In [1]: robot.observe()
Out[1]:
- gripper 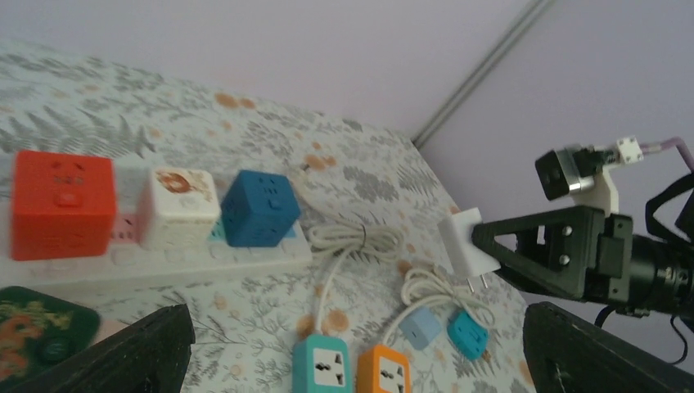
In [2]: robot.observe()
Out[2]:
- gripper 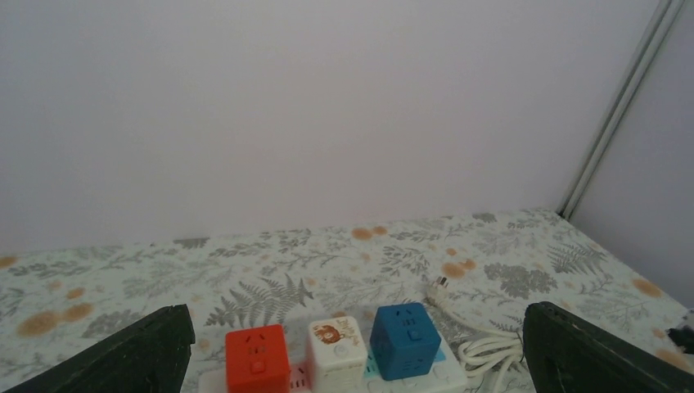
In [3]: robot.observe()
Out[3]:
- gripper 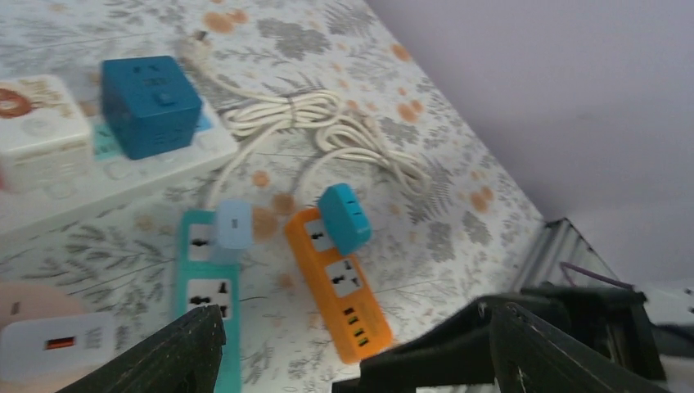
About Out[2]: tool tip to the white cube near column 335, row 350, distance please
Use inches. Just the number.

11.7

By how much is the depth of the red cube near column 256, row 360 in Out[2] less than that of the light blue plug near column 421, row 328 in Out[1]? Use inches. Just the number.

4.4

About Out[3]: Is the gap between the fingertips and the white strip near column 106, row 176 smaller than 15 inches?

Yes.

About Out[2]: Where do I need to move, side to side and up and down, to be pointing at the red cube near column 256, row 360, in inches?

left 3.7, down 8.6

